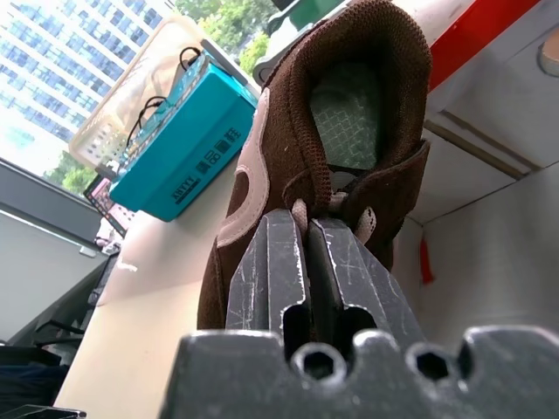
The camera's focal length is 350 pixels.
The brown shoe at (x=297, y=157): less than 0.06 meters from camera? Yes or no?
no
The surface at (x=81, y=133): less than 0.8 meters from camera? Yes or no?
yes
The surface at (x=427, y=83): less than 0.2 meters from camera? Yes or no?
yes
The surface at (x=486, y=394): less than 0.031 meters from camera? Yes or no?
no
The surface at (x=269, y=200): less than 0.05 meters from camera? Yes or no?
no
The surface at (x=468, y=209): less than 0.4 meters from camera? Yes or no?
yes
